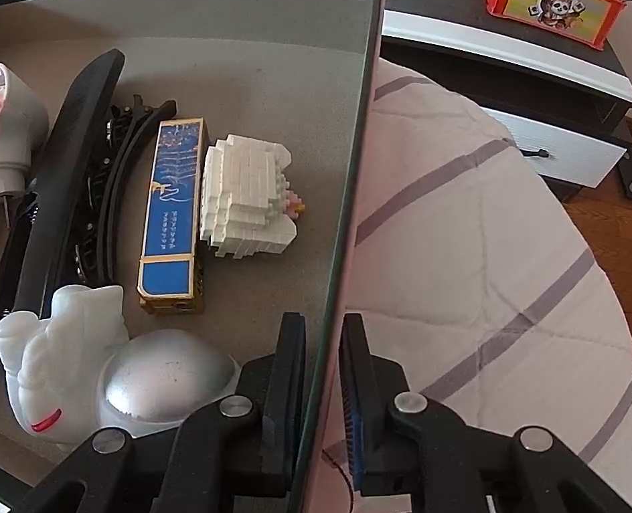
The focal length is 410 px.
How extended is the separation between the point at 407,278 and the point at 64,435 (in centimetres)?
12.5

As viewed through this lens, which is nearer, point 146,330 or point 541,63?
point 146,330

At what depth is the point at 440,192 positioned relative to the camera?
166mm

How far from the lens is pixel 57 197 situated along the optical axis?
5.09 inches

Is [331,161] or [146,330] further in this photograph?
[331,161]

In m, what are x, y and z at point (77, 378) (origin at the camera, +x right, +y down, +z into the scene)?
(-0.061, 0.032, 0.090)

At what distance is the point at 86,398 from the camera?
0.090m

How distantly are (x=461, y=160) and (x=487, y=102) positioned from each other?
0.759 metres

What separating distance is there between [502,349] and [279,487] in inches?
4.09

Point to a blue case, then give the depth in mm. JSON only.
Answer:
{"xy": [171, 208], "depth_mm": 141}

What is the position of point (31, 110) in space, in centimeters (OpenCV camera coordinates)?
(-12.9, -6.3, 14.5)

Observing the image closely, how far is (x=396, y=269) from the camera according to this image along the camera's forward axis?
15.2 centimetres

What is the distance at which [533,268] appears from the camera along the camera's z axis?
15.2cm

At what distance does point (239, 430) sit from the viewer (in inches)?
2.87

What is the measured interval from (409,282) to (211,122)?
11.5 cm

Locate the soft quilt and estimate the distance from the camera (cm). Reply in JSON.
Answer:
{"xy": [460, 235], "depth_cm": 15.8}

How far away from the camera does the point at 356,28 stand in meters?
0.190

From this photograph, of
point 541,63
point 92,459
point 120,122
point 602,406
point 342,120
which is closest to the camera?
point 92,459

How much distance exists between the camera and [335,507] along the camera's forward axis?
0.381 feet

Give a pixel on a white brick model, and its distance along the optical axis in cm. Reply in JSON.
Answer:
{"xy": [246, 194], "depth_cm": 13.1}
